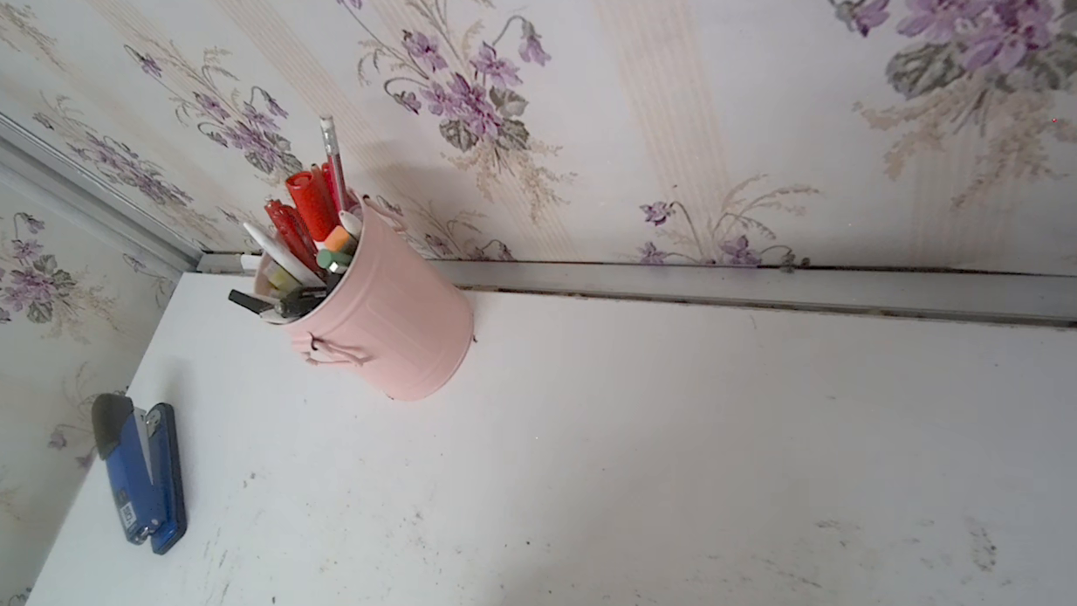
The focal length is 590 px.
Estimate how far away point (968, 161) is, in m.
0.251
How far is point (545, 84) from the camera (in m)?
0.297
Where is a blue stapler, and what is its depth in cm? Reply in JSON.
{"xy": [133, 437], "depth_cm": 53.1}
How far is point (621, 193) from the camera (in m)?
0.346
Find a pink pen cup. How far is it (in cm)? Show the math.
Location: (389, 327)
Opposite edges: (355, 371), (426, 261)
Span in pixels = √((426 − 355)² + (371 − 261)²) = 131 px
True span ≈ 8.1 cm
Depth = focal length × true span ÷ span in pixels = 590 × 8.1 ÷ 131 = 36.5 cm
